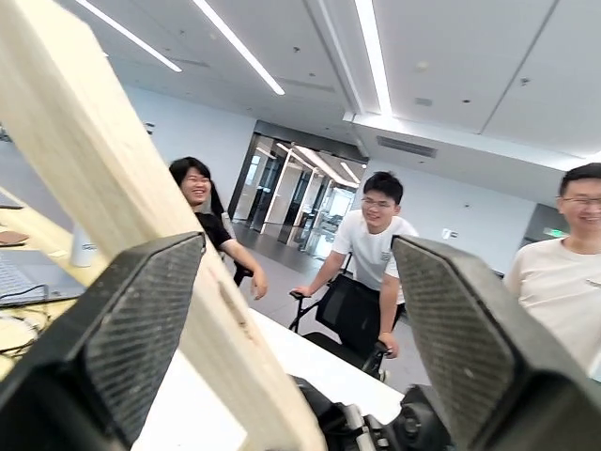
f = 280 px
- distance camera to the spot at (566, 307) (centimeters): 98
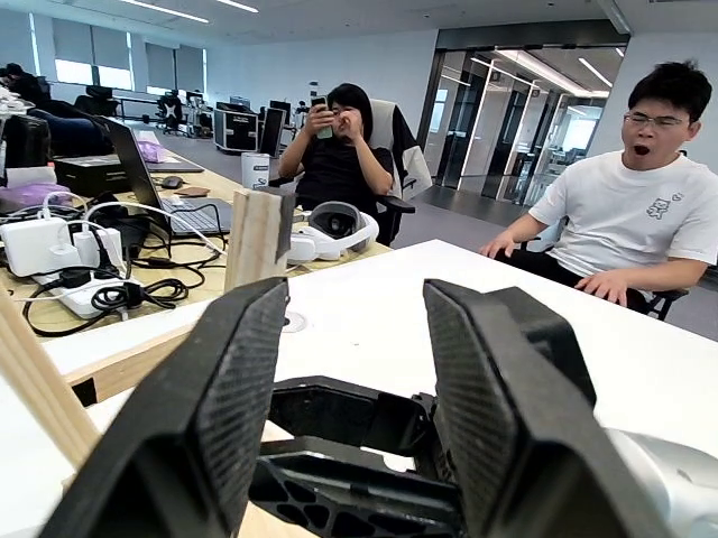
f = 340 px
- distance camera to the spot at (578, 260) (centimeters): 116
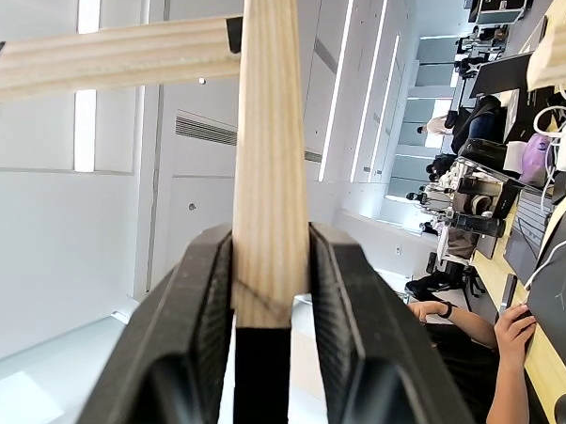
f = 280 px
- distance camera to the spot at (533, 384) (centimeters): 65
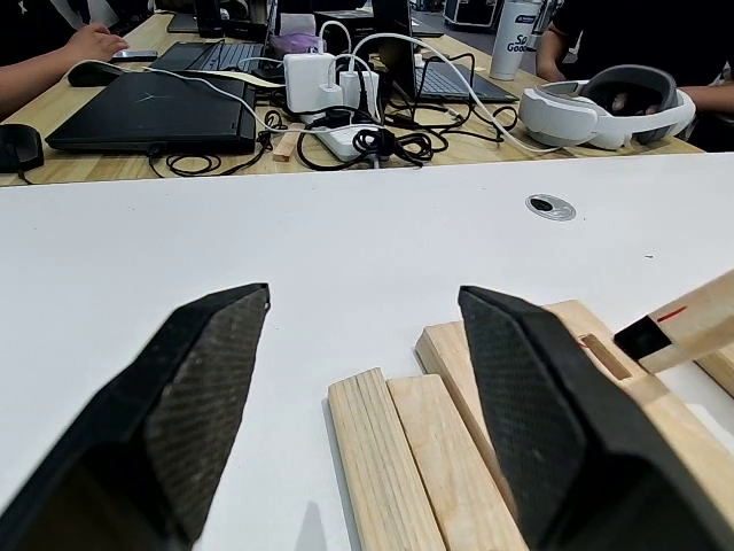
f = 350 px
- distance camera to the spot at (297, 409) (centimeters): 23
